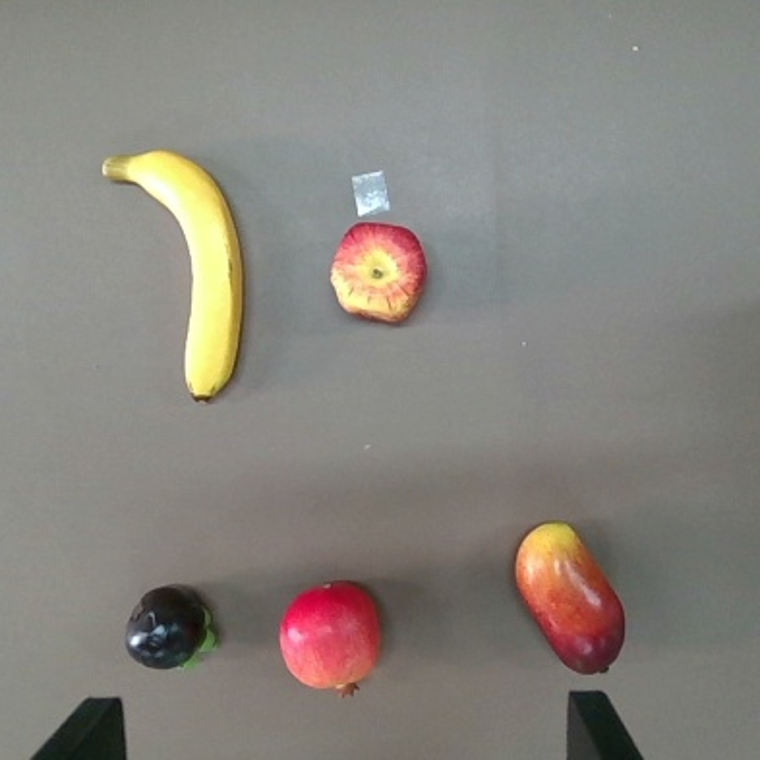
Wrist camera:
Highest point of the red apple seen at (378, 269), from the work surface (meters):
0.053
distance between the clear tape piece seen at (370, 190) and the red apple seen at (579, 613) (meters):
0.347
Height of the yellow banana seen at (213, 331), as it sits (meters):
0.030
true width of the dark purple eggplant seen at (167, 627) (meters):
0.064
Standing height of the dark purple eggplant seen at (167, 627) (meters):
0.061
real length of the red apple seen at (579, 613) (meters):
0.114
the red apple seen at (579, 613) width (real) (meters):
0.059
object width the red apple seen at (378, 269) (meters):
0.066
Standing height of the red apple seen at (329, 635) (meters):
0.078
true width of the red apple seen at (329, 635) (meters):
0.074
